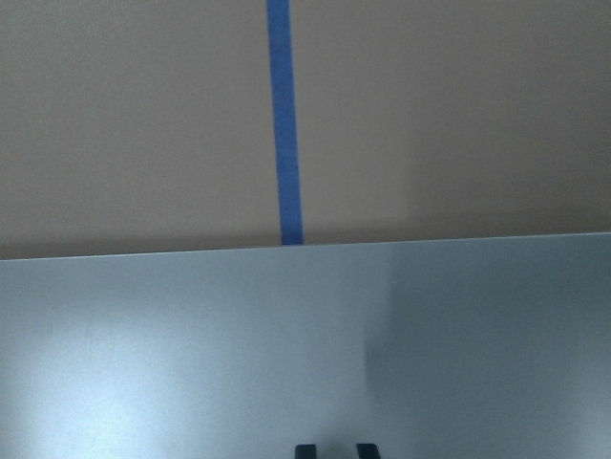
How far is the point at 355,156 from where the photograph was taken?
20.5 centimetres

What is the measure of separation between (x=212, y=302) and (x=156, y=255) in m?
0.034

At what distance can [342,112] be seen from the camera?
204 mm

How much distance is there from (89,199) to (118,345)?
71mm

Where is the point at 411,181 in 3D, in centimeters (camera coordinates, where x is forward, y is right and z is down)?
(20.4, 4.9, -2.3)

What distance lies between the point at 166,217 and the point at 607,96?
208 mm

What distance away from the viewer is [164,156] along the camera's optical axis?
0.211 metres

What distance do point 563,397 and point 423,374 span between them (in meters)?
0.062

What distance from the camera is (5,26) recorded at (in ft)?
0.696

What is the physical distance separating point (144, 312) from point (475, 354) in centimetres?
15.1

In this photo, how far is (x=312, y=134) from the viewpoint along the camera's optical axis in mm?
206

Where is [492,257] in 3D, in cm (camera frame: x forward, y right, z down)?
(19.6, 8.2, 1.2)

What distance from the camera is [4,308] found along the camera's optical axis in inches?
8.26

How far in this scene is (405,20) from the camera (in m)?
0.199

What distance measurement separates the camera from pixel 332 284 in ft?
0.658

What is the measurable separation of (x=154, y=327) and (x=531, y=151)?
0.189m

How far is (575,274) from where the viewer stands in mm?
193

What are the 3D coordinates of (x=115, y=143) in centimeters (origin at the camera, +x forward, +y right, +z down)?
(21.2, -9.1, -4.2)
